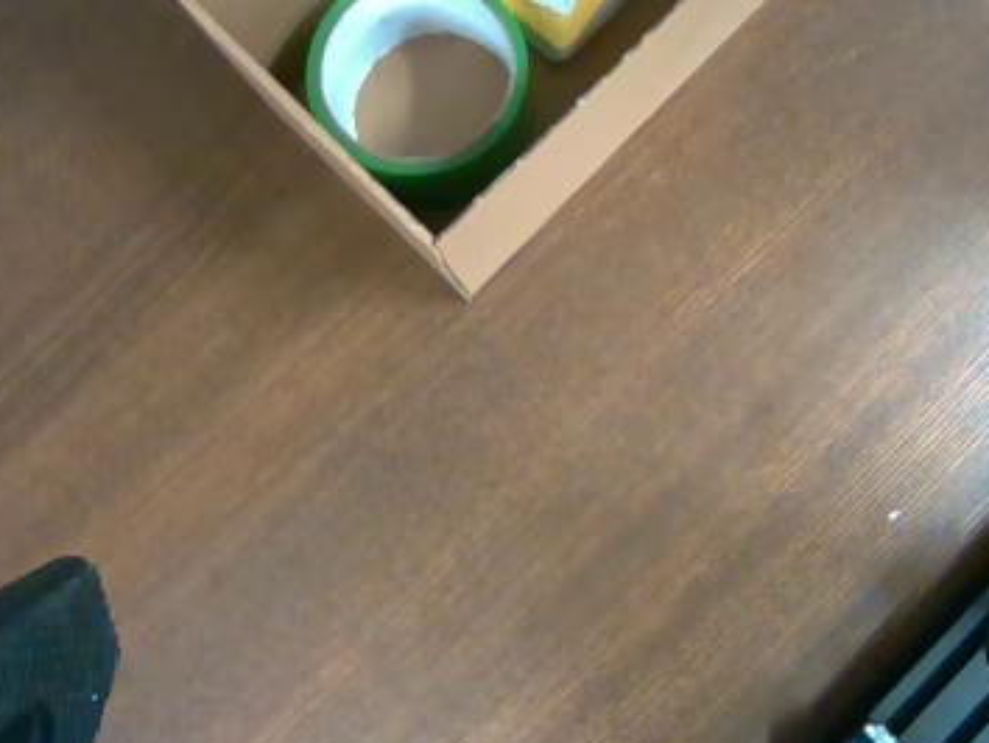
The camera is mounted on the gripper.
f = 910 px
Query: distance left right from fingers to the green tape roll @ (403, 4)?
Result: left: 6.8 centimeters
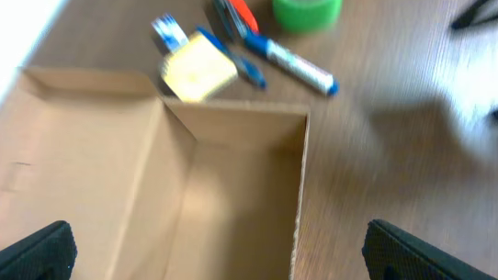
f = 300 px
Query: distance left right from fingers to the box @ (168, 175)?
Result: left: 5.5 centimeters
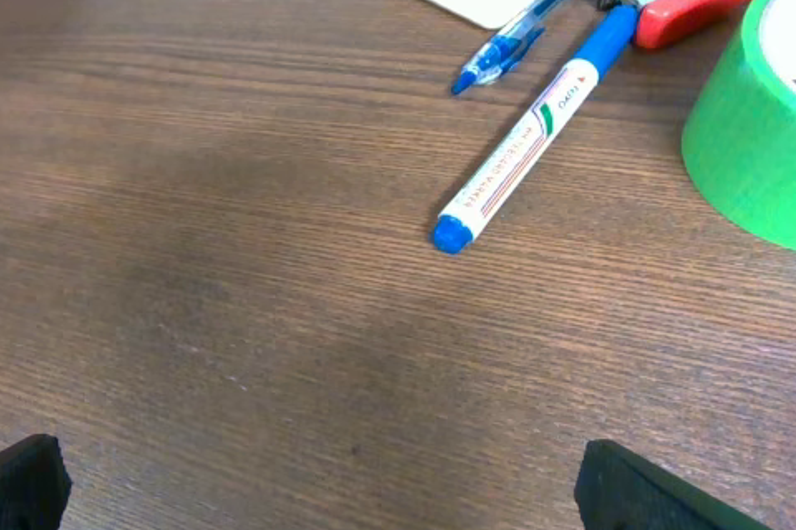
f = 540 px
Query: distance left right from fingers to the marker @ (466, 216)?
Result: right: 5.1 centimeters
